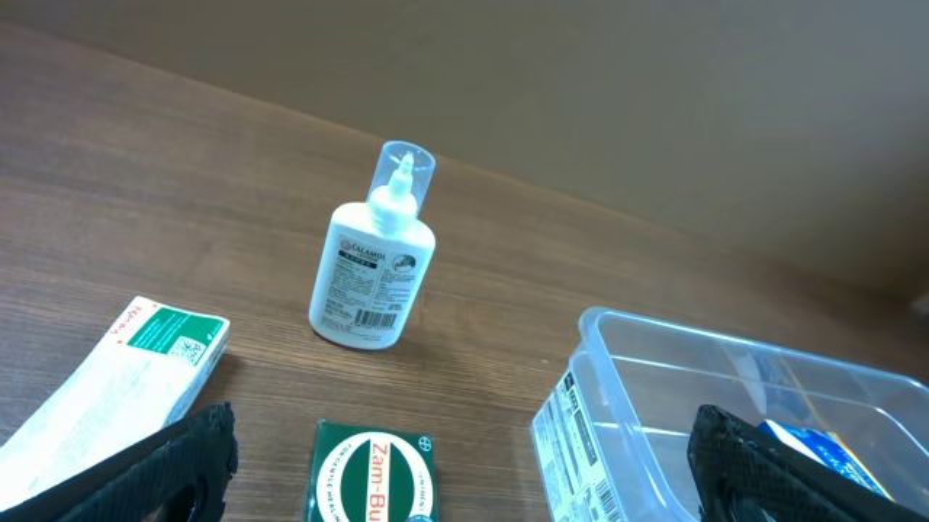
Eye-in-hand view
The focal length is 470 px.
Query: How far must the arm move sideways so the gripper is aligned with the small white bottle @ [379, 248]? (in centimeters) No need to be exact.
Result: 5cm left to line up with the small white bottle @ [379, 248].
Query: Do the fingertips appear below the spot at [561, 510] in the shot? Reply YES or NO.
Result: NO.
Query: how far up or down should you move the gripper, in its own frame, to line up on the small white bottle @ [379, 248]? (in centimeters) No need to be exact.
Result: For the arm to point straight at the small white bottle @ [379, 248], its up/down shift in gripper coordinates is 4cm down.
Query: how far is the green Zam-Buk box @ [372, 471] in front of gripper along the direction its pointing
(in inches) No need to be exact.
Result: Approx. 3in.
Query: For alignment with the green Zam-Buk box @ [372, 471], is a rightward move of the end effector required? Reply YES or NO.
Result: NO.
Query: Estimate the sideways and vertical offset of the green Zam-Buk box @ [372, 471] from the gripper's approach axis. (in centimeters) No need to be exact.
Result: The alignment correction needed for the green Zam-Buk box @ [372, 471] in the gripper's own frame is 4cm left and 12cm down.
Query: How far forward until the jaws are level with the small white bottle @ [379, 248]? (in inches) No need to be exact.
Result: Around 7in forward.
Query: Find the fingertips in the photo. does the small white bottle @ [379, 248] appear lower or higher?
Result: In the photo, the small white bottle @ [379, 248] appears higher than the fingertips.
